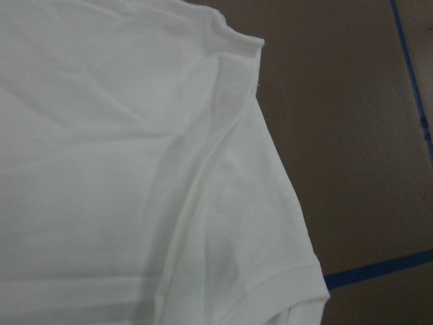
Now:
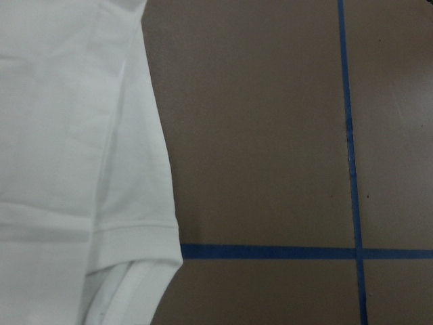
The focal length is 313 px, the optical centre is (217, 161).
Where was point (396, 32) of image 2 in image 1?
out of view
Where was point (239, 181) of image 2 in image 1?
[350, 202]
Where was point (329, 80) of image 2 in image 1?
[399, 81]
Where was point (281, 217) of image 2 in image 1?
[390, 229]
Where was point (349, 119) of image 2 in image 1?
[423, 117]
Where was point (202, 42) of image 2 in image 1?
[293, 70]
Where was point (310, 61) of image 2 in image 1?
[380, 66]
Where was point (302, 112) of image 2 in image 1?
[385, 120]
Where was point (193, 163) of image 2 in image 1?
[312, 194]
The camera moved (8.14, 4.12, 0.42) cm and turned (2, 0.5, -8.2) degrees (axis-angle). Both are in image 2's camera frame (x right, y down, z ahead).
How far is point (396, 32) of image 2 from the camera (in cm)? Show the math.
In image 1: out of view, so can't triangulate
Depth by eye ≈ 43.3 cm
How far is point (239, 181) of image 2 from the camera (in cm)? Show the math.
In image 1: (350, 202)
Lens distortion: small
With the camera's turn undone = (350, 202) rotated by (-2, -0.5, 8.2) degrees = (340, 231)
Shift in x = 340 − 239 = 101 px
Pixels from centre = 340 − 217 = 123 px
Depth = (focal length × move right − pixels from centre × move ahead) / shift = (313 × 8.14 − 123 × 0.42) / 101 = (2547.82 − 51.66) / 101 = 2496.16 / 101 = 24.7 cm
